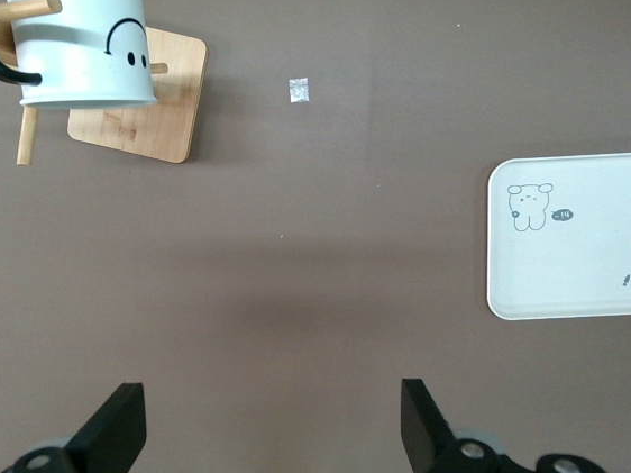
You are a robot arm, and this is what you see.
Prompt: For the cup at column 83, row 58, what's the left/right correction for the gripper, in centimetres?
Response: 13.6 centimetres to the left

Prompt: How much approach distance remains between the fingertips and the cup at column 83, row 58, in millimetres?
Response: 138 millimetres

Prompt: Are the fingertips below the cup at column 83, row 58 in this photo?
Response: yes

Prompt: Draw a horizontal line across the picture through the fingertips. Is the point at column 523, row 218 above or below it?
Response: above

